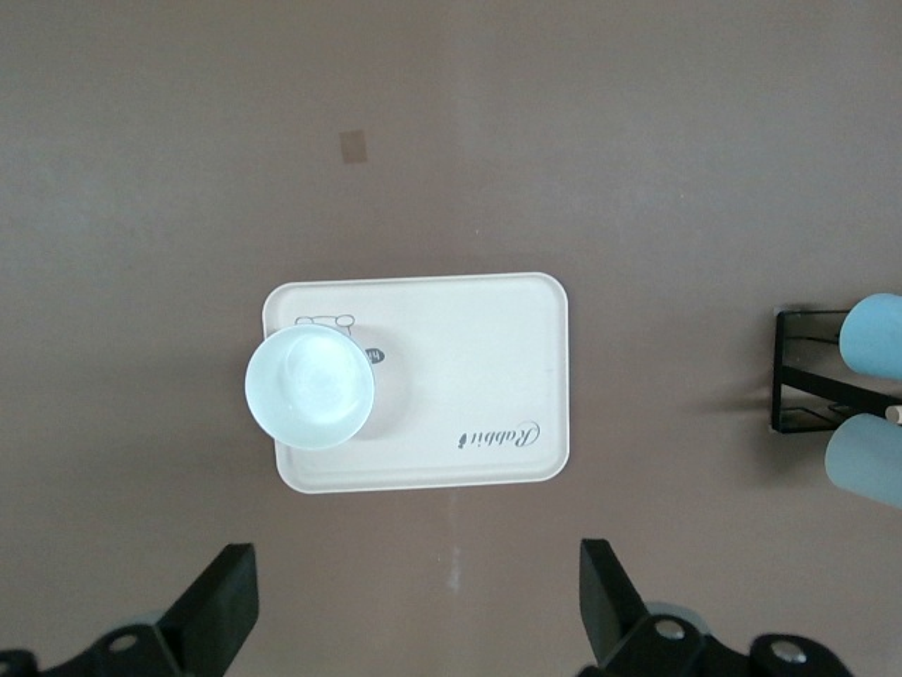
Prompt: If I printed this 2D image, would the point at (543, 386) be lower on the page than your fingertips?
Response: No.

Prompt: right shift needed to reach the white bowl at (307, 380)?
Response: No

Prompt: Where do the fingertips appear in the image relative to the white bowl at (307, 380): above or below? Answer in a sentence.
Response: The fingertips appear below the white bowl at (307, 380) in the image.

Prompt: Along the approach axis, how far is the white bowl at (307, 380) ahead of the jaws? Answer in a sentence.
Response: The fingertips would draw even with the white bowl at (307, 380) after a forward move of 38.3 cm.

